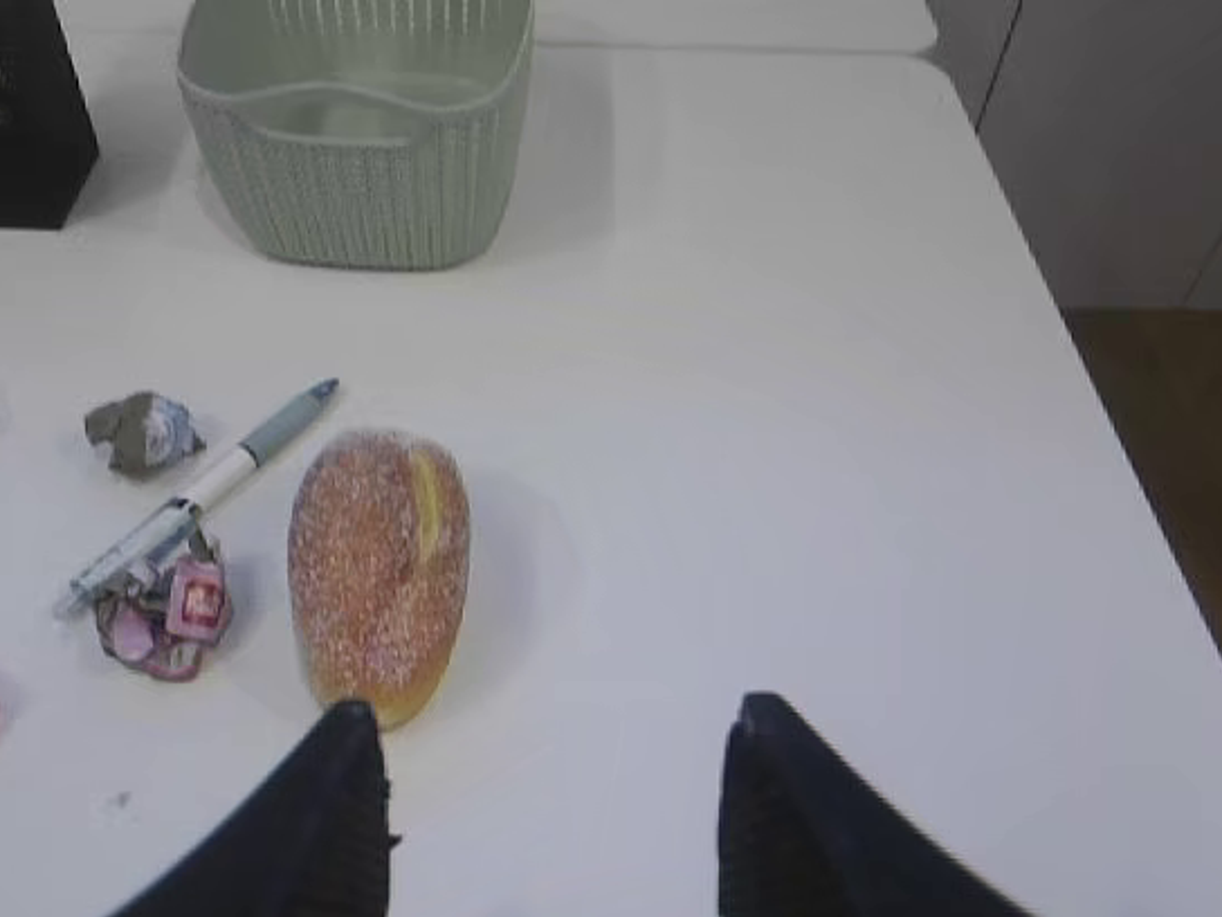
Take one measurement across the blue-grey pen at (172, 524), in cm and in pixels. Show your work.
Physical size: about 14.4 cm
Opposite edges: (60, 616), (333, 394)
Size in the image = sqrt((333 - 60)^2 + (616 - 394)^2) = 352 px
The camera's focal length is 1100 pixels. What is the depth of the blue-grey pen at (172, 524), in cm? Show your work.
Depth = focal length * physical size / size in the image = 1100 * 14.4 / 352 = 45.0 cm
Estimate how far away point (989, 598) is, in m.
0.42
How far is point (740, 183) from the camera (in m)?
0.60
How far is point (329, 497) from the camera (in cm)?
36.5
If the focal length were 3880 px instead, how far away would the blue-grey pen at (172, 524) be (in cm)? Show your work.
Depth = focal length * physical size / size in the image = 3880 * 14.4 / 352 = 158.7 cm
